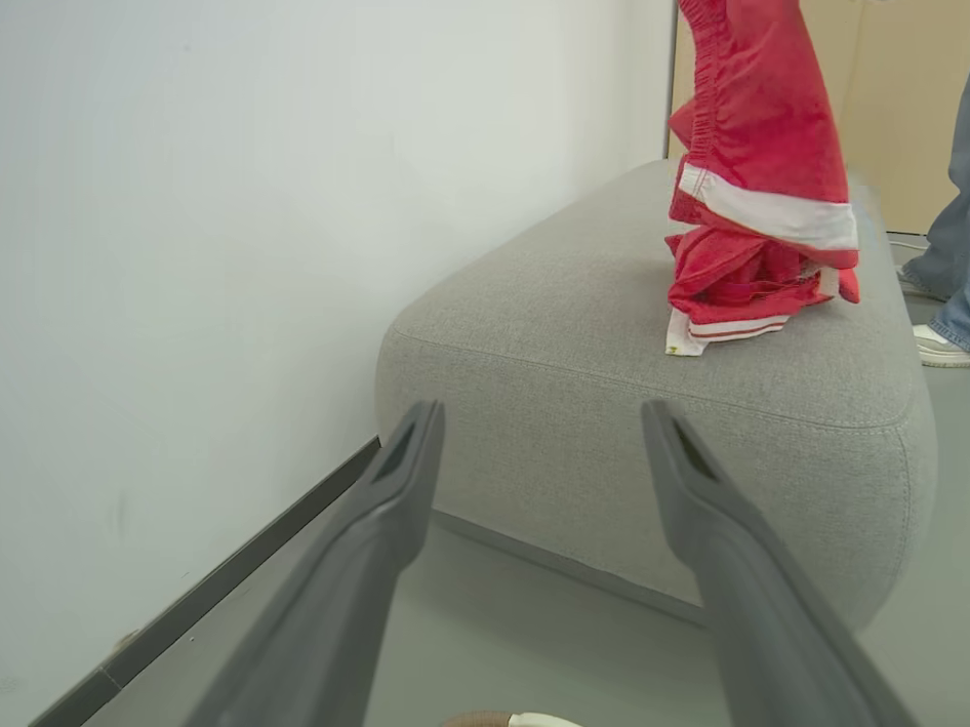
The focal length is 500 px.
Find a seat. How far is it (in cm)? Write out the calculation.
Location: (554, 306)
Edges: (379, 356), (932, 414)
Size in the image = √((932 − 379)² + (414 − 356)²) = 556 px
True size ≈ 56.7 cm
Distance from the camera = focal length × true size ÷ size in the image = 500 × 56.7 ÷ 556 = 51.0 cm
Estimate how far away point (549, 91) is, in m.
1.150
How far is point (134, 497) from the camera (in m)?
0.571
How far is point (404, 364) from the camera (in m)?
0.580
